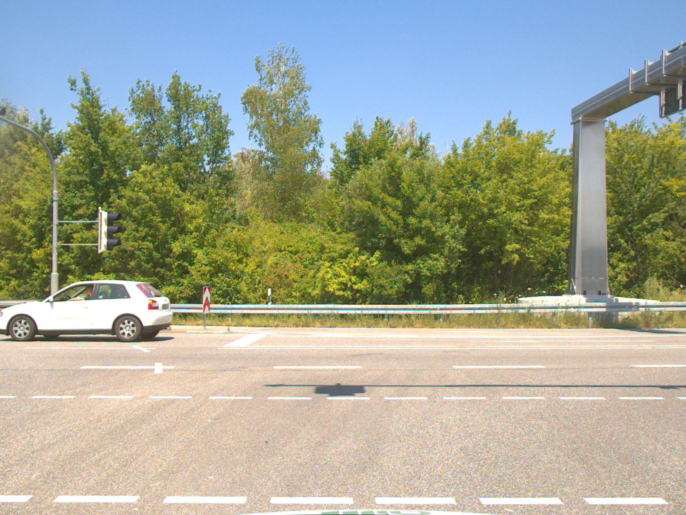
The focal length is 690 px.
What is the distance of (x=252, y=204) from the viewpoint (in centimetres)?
3835

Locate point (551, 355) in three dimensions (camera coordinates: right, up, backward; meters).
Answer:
(3.94, -1.76, -13.13)

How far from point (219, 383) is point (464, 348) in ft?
21.7

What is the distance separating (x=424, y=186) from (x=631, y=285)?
39.6 ft

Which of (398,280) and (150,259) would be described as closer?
(398,280)

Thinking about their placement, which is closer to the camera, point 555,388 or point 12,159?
point 555,388

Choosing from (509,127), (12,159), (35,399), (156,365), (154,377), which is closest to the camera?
(35,399)

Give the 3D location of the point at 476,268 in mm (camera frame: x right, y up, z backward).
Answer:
(5756, -431, -29848)

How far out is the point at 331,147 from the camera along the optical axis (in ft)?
107

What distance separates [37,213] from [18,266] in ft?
10.4

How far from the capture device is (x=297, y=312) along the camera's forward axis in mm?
25449

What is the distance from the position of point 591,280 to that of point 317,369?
18865 millimetres

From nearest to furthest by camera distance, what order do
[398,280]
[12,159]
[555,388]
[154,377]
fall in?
[555,388], [154,377], [398,280], [12,159]

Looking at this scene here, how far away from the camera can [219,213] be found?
29.9 m

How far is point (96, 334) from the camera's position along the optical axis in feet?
53.3

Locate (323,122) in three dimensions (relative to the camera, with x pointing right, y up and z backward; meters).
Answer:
(-1.13, 7.25, -39.11)

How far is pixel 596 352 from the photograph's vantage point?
13.6 m

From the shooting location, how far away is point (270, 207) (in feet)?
125

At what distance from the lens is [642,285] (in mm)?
31236

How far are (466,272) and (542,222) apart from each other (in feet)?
16.1

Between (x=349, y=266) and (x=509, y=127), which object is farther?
(x=509, y=127)

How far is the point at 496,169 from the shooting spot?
27881mm

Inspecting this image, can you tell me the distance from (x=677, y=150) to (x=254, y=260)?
21110 mm
